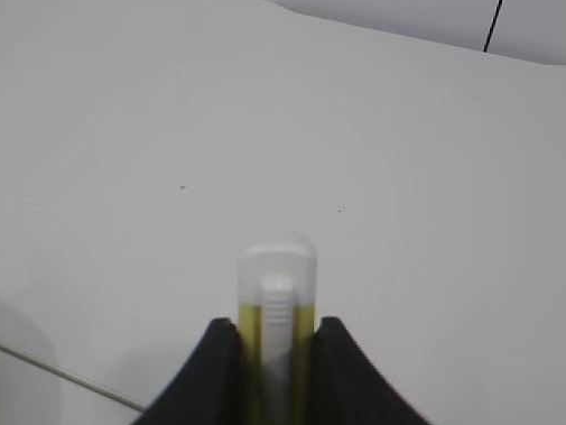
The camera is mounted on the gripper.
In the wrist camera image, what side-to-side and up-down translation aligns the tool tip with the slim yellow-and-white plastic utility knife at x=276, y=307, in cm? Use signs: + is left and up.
-0.1, +1.2
